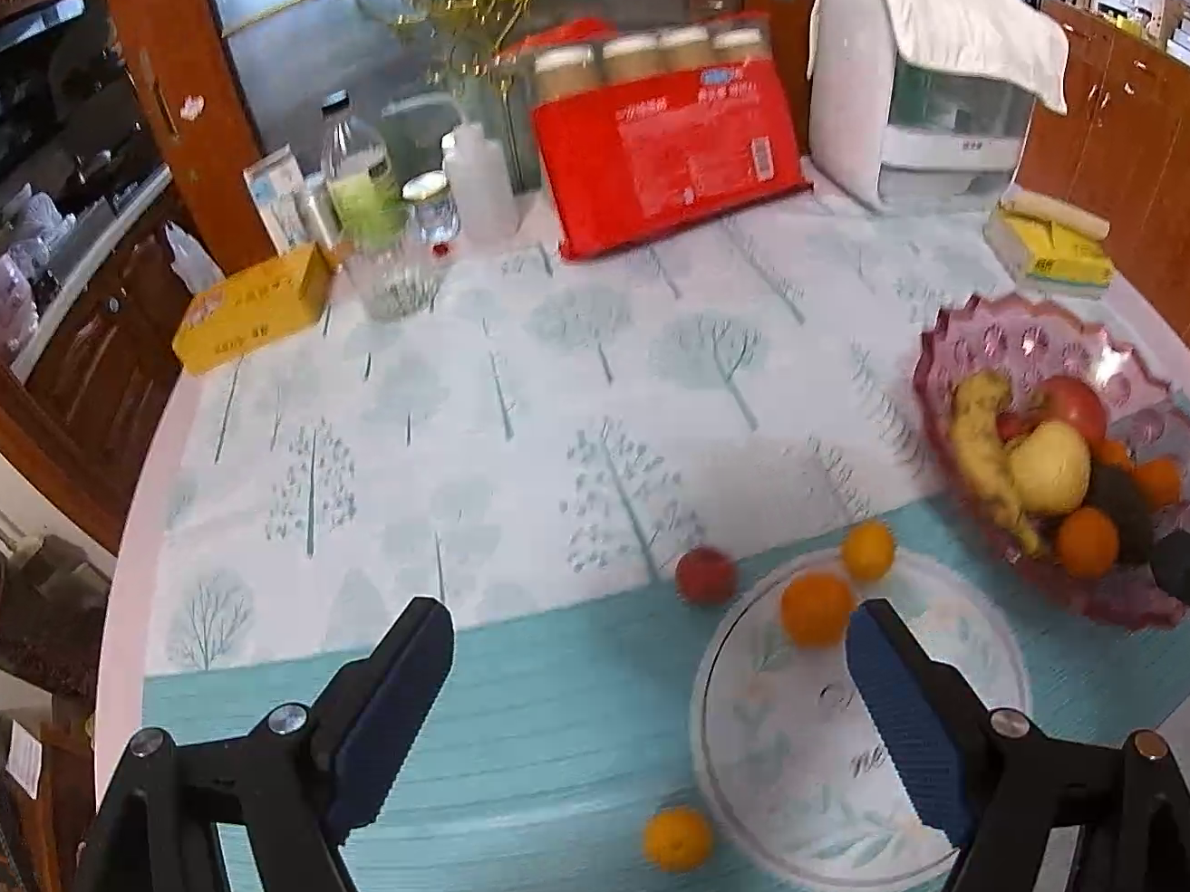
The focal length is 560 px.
**Question:** Should someone behind the camera, looking the same way, grab the pink dish at (1016, 335) with their right or left hand if they want to reach across their body?
a: right
b: left
**Answer:** b: left

**Question:** With zero at the image's left edge, would a horizontal ruler reading at the red fruit at (703, 572) exceed one at the orange at (1087, 544)?
a: yes
b: no
**Answer:** b: no

**Question:** Of right or left, which half of the picture contains the part of the pink dish at (1016, 335)?
a: right
b: left
**Answer:** a: right

